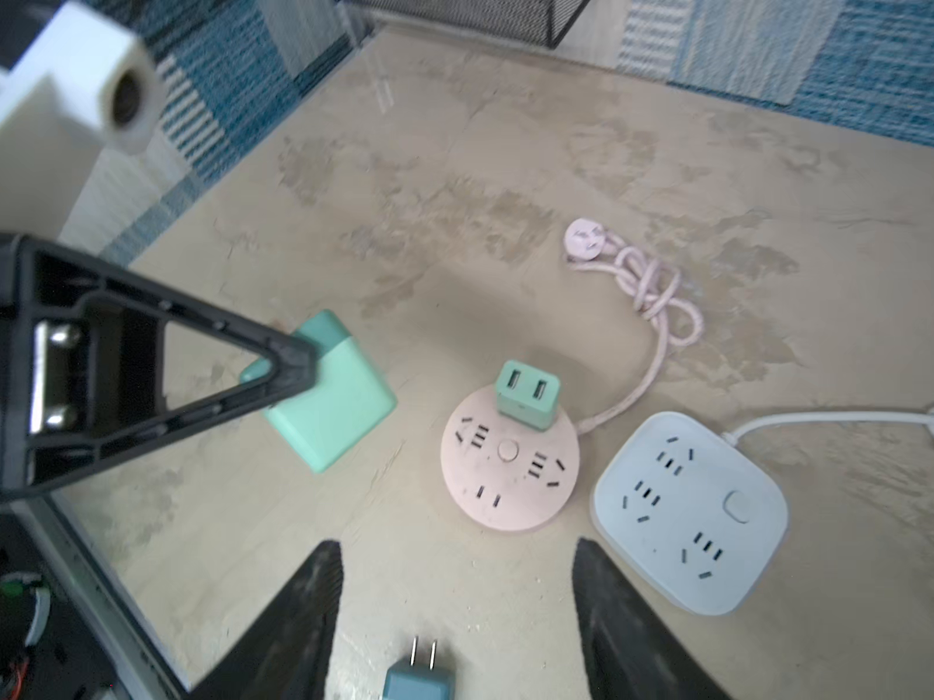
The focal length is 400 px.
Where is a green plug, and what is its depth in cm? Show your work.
Pixel: (528, 389)
Edges: (495, 383), (557, 406)
Apparent size = √((557 - 495)² + (406 - 383)²) = 66 px
Real size ≈ 4.1 cm
Depth = focal length · real size / apparent size = 400 · 4.1 / 66 = 24.8 cm
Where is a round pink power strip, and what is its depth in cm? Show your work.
Pixel: (508, 468)
Edges: (441, 441), (574, 483)
Apparent size = √((574 - 441)² + (483 - 441)²) = 139 px
Real size ≈ 9.8 cm
Depth = focal length · real size / apparent size = 400 · 9.8 / 139 = 28.2 cm
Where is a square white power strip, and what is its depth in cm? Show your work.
Pixel: (687, 506)
Edges: (641, 575), (738, 452)
Apparent size = √((738 - 641)² + (575 - 452)²) = 157 px
Real size ≈ 10.0 cm
Depth = focal length · real size / apparent size = 400 · 10.0 / 157 = 25.5 cm
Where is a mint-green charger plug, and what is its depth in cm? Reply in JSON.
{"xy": [326, 419], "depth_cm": 14.5}
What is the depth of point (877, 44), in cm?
37.0
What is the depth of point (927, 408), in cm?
28.2
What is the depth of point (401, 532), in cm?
30.1
